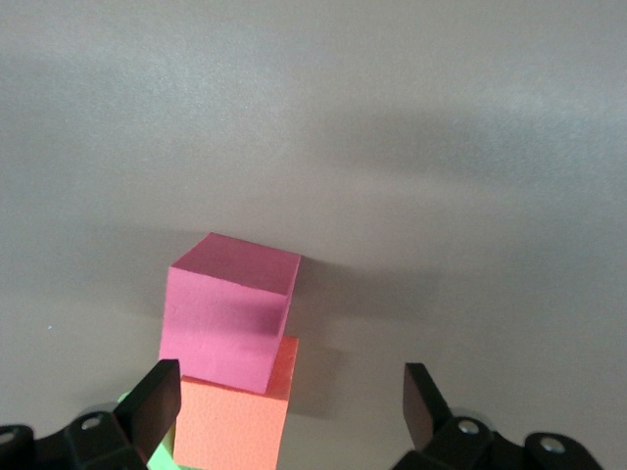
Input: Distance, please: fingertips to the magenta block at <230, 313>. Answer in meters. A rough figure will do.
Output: Roughly 0.05 meters.
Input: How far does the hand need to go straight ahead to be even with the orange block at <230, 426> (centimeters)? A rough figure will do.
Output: The orange block at <230, 426> is 4 centimeters ahead.
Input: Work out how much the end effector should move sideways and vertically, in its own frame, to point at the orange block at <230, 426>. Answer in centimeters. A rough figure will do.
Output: It's 4 centimeters left and 4 centimeters down in the gripper's frame.
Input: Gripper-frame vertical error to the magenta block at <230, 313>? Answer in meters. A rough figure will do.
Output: Go 0.02 meters up.
